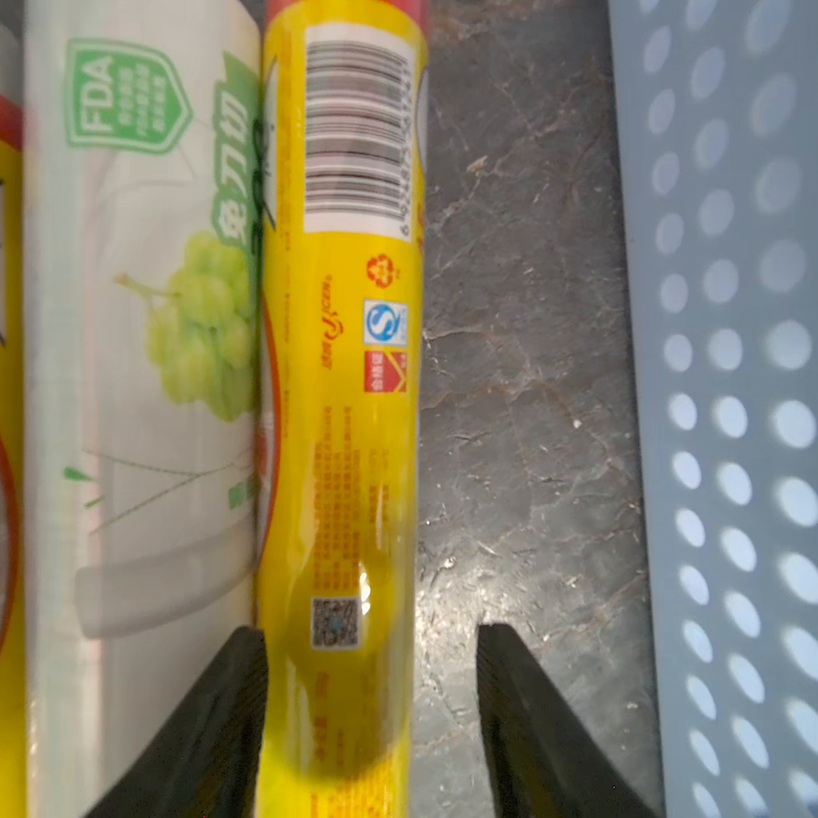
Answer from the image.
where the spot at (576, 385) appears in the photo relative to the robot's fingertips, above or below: above
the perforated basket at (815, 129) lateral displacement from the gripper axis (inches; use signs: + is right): 3.3
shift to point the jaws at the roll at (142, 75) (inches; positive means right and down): -1.6, -3.9
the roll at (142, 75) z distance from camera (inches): 3.4
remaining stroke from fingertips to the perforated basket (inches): 1.4
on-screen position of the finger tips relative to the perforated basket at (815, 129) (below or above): below
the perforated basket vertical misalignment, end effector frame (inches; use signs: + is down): -3.6
